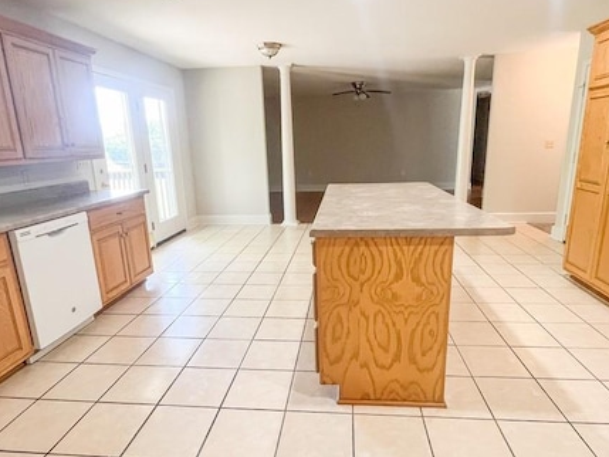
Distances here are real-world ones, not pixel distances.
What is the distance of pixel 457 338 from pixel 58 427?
221cm

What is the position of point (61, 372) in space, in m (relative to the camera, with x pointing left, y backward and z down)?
(1.38, -2.17, 0.82)

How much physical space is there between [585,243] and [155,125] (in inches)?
187

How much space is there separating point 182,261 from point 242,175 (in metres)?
1.97

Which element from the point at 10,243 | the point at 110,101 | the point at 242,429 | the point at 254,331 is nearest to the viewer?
the point at 242,429

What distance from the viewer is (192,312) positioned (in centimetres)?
287

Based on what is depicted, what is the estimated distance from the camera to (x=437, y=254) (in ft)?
5.39

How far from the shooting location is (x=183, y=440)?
165 centimetres

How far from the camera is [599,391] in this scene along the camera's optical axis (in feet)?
6.15

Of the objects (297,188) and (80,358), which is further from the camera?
(297,188)

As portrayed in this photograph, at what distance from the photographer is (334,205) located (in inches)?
88.6

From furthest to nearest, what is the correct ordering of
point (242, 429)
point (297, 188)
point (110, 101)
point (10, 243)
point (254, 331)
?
point (297, 188)
point (110, 101)
point (254, 331)
point (10, 243)
point (242, 429)

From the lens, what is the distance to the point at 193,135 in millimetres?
5598

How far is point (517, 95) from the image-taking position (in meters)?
5.08

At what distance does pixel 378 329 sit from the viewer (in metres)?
1.75

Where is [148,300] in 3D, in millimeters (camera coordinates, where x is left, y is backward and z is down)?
(1285, -3138, 595)

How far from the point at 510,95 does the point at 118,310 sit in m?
5.32

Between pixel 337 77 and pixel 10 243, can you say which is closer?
pixel 10 243

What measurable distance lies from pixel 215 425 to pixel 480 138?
9477mm

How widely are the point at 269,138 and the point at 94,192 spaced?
6.16 m

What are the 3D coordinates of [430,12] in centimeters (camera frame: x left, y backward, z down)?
(-106, -317, -180)

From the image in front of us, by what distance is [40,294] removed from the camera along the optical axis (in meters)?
2.24

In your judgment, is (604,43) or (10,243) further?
(604,43)
